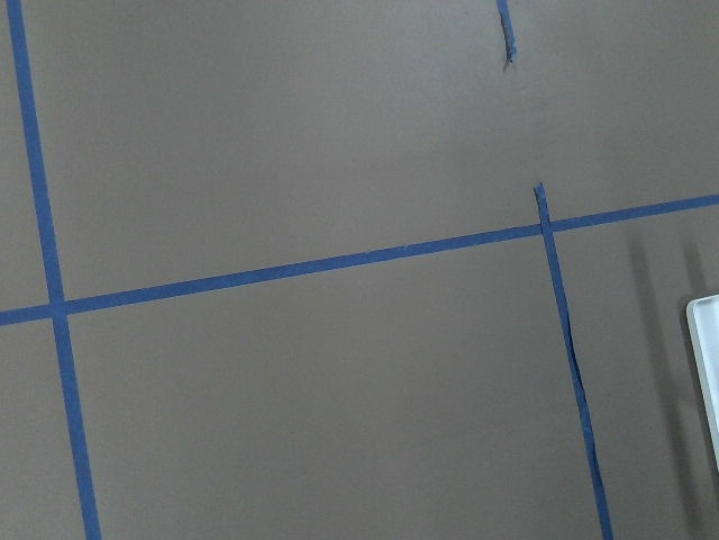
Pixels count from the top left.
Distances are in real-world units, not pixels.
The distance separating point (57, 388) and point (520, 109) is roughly 44.2 centimeters.
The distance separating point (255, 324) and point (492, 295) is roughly 20.3 centimeters.
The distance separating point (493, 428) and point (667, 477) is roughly 17.8 centimeters.
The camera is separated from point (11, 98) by 38.5 centimeters.
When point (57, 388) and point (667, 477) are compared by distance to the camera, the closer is point (57, 388).
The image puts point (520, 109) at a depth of 47.5 centimeters.
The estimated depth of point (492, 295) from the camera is 45.3 centimeters.
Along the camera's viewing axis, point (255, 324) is 40.8 centimeters out.
